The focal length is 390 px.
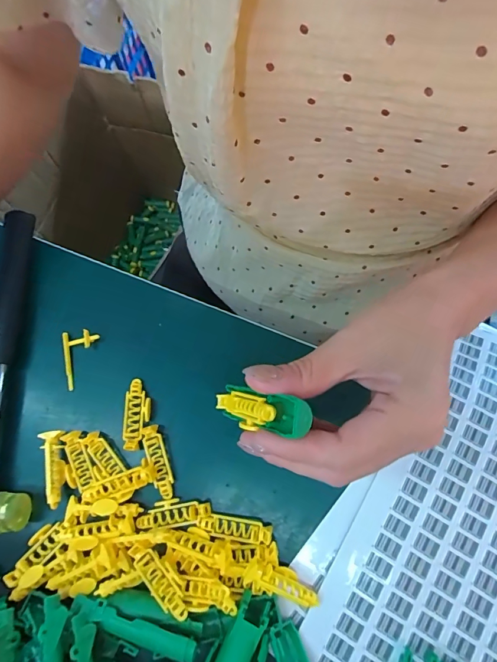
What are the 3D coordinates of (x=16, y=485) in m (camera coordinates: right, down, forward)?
(-0.160, 0.107, 0.266)

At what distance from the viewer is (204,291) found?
1.413 feet

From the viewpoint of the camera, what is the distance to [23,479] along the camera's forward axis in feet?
0.883

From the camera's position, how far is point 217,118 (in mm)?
168

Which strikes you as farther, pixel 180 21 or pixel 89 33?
pixel 89 33

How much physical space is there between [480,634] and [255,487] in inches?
6.12

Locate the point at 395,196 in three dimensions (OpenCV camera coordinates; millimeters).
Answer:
(88, -81, 231)

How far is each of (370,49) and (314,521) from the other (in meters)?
0.257

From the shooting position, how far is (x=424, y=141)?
17.4 cm

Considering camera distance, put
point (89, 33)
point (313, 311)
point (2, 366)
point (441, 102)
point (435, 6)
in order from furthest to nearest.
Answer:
point (313, 311), point (2, 366), point (89, 33), point (441, 102), point (435, 6)

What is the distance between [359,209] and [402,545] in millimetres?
215

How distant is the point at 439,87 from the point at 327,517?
0.799ft

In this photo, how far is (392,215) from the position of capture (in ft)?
0.810

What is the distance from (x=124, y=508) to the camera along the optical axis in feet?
0.826

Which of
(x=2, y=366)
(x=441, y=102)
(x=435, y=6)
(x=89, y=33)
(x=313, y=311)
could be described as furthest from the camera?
(x=313, y=311)

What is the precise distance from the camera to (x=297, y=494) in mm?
263

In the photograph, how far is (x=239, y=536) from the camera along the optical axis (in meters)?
0.248

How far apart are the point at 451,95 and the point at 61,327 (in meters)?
0.283

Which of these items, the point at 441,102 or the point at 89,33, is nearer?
the point at 441,102

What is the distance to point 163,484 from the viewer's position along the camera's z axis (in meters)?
0.260

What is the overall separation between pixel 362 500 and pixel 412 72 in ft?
0.777

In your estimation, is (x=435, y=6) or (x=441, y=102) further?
(x=441, y=102)

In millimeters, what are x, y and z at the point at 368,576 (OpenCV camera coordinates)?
(75, 154, 241)
